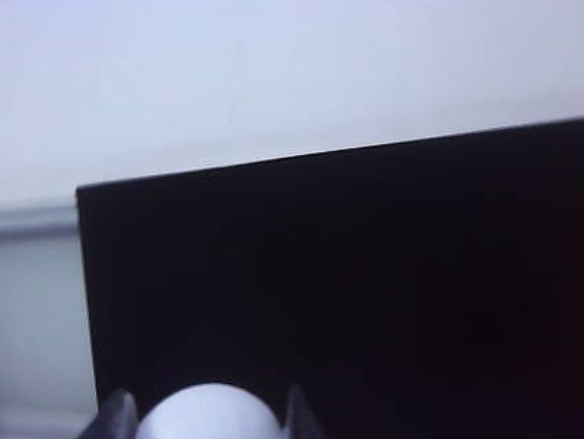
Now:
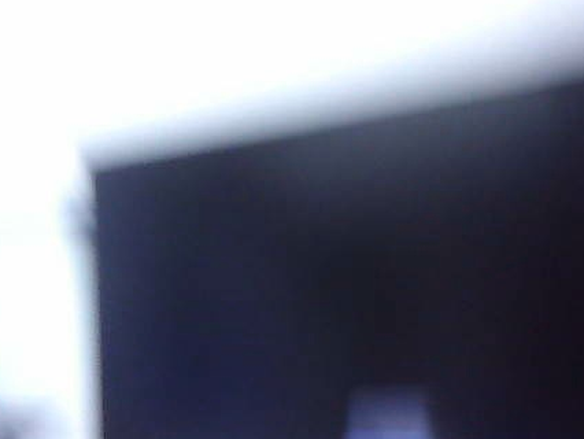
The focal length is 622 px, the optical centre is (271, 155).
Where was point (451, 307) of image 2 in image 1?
[381, 337]
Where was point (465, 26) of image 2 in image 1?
[386, 120]
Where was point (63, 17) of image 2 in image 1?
[55, 87]
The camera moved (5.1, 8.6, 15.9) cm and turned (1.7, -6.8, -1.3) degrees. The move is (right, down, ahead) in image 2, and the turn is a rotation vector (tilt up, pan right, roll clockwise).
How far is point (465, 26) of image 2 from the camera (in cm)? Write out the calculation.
Same point in image 1: (386, 120)
Lens distortion: small
Without the rotation = (386, 120) rotated by (-1.7, 6.8, 1.3) degrees = (465, 141)
Disparity in y = 141 - 26 = 115 px
Pixels from centre = 141 - 155 = -14 px
Depth = (focal length * move down - pixels from centre * move ahead) / disparity = (622 * 8.6 - (-14) * 15.9) / 115 = (5349.2 - (-222.6)) / 115 = 5571.8 / 115 = 48.5 cm
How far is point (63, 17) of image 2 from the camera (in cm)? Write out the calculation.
Same point in image 1: (55, 87)
Lens distortion: small
Without the rotation = (55, 87) rotated by (-1.7, 6.8, 1.3) degrees = (137, 104)
Disparity in y = 104 - 17 = 87 px
Pixels from centre = 104 - 155 = -51 px
Depth = (focal length * move down - pixels from centre * move ahead) / disparity = (622 * 8.6 - (-51) * 15.9) / 87 = (5349.2 - (-810.9)) / 87 = 6160.1 / 87 = 70.8 cm
